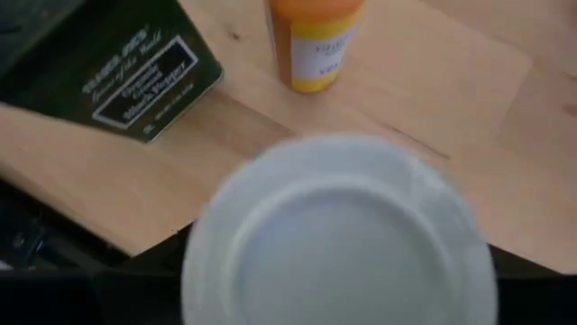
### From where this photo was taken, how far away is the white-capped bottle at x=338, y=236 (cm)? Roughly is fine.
7 cm

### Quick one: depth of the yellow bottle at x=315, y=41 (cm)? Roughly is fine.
10 cm

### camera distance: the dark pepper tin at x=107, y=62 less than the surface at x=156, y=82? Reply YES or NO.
YES

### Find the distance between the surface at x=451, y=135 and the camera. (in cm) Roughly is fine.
15 cm

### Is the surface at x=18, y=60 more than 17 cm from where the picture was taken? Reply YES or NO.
NO

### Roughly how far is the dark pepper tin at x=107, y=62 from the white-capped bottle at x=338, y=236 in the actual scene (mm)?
85 mm

